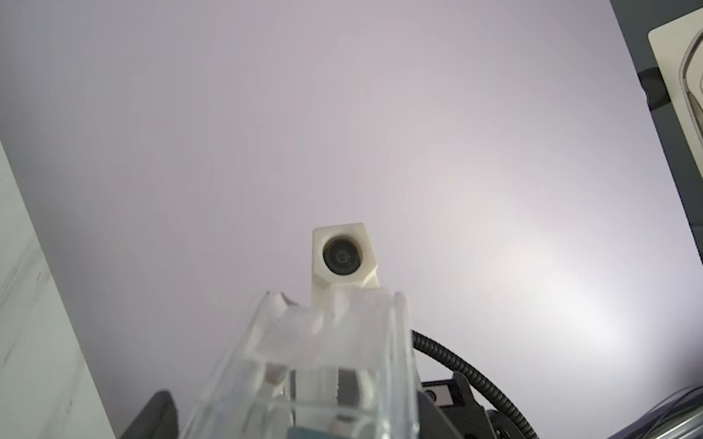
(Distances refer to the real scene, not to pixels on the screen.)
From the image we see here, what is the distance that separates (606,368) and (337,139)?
1.884 feet

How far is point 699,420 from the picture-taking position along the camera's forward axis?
2.567 ft

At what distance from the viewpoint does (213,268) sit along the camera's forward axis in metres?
0.598

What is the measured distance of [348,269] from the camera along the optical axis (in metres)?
0.238

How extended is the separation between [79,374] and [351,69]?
538mm

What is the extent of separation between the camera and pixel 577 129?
28.80 inches

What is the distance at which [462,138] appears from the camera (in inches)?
26.89

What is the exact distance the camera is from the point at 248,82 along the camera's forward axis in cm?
59.2

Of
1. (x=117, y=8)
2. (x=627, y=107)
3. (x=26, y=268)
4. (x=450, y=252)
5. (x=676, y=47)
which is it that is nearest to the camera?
(x=26, y=268)

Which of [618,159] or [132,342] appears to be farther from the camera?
[618,159]

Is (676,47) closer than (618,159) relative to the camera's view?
No

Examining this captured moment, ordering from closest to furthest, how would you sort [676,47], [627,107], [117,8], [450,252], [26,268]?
1. [26,268]
2. [117,8]
3. [450,252]
4. [627,107]
5. [676,47]

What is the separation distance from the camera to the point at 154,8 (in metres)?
0.549

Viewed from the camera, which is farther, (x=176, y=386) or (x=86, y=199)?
(x=176, y=386)

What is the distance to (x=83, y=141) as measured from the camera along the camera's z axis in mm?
538

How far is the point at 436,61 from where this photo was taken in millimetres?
663

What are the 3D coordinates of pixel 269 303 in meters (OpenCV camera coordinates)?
(-0.024, 0.022, 0.117)

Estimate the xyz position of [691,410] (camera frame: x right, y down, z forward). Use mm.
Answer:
(544, 285, 783)

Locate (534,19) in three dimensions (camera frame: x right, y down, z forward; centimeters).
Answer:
(29.6, -31.2, 70.0)

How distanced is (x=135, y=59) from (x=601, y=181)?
76.9cm

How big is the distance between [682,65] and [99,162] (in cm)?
220.7

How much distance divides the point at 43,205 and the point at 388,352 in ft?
2.035

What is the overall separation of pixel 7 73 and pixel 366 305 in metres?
0.660
